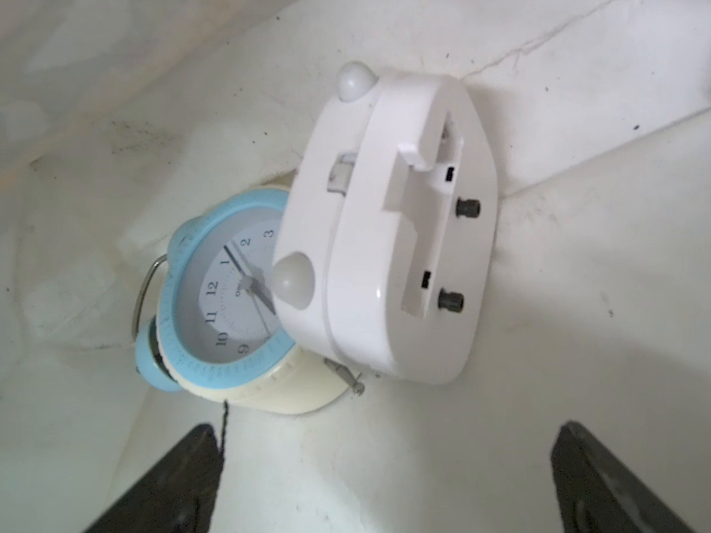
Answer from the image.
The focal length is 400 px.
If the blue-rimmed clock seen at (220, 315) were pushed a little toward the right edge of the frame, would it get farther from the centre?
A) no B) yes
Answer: A)
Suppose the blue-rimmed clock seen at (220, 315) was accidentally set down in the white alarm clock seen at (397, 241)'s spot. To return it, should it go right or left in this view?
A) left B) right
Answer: A)
